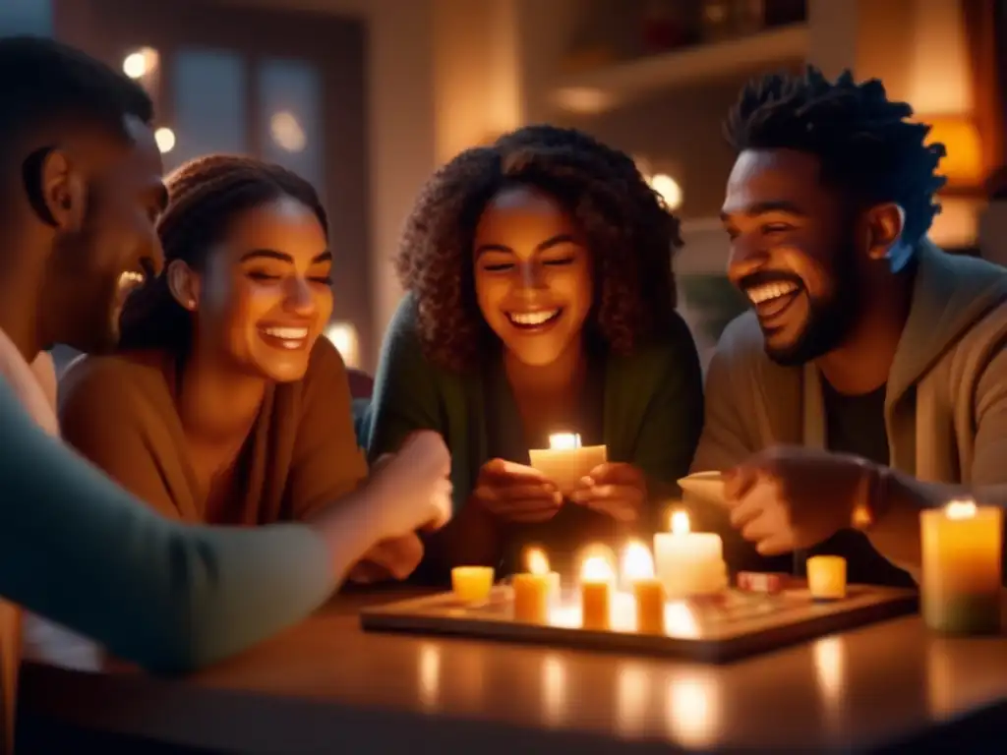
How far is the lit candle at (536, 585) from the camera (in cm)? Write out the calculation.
Edges: (535, 547), (535, 624)
Real span ≈ 6.8 cm
Apparent span = 624 - 547 = 77 px
Focal length ≈ 1340 px
Depth = focal length · real span / apparent span = 1340 · 6.8 / 77 = 118.3 cm
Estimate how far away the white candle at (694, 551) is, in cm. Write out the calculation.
Edges: (682, 510), (682, 598)
Real span ≈ 8.5 cm
Apparent span = 598 - 510 = 88 px
Depth = focal length · real span / apparent span = 1340 · 8.5 / 88 = 129.4 cm
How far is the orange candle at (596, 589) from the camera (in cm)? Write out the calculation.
Edges: (596, 556), (596, 630)
Real span ≈ 6.3 cm
Apparent span = 630 - 556 = 74 px
Depth = focal length · real span / apparent span = 1340 · 6.3 / 74 = 114.1 cm
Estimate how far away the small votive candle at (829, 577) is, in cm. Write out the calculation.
Edges: (826, 555), (826, 599)
Real span ≈ 4.3 cm
Apparent span = 599 - 555 = 44 px
Depth = focal length · real span / apparent span = 1340 · 4.3 / 44 = 131.0 cm
